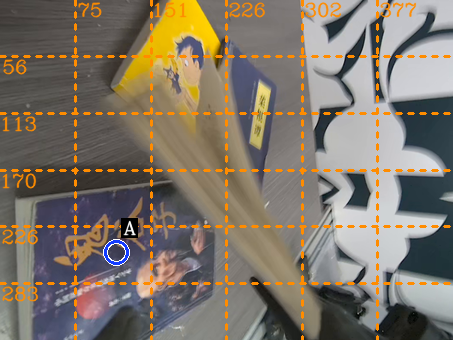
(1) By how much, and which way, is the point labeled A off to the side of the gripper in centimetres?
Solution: Left: 9.5 cm.
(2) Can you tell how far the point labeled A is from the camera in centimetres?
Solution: Around 25.4 cm.
